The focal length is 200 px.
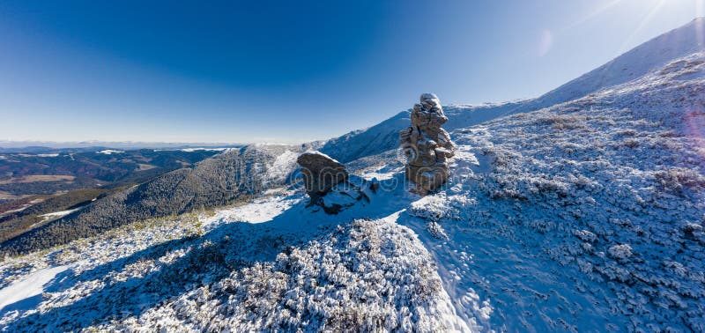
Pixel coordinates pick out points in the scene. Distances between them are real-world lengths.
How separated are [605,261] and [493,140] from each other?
22809mm

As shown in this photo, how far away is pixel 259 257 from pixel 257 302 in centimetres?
368

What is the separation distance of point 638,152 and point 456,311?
22.4 m

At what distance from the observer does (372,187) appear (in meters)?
21.9

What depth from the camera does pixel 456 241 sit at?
14.0m

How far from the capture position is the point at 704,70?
27641mm

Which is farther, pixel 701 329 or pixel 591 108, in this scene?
pixel 591 108

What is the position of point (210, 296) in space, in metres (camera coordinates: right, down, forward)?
(-7.42, 6.78, 10.54)

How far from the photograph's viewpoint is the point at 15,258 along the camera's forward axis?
14.9 metres

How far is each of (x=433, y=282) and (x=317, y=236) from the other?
328 inches

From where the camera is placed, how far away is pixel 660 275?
9.32 m

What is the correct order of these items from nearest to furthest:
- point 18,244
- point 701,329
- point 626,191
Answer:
point 701,329, point 626,191, point 18,244

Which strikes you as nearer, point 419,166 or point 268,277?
point 268,277

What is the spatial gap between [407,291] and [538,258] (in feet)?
26.9

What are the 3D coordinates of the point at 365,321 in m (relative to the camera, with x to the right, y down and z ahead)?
(0.58, 7.03, 9.13)

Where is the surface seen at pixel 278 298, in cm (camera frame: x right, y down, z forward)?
(-374, 670, 1028)

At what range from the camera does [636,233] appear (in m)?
11.3

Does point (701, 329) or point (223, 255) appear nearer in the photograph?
point (701, 329)

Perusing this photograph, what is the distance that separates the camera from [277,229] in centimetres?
1733

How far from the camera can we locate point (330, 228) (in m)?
16.5

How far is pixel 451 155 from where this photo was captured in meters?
24.6

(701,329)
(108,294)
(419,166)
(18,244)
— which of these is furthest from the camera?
(18,244)

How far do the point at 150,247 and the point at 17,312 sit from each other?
17.5ft
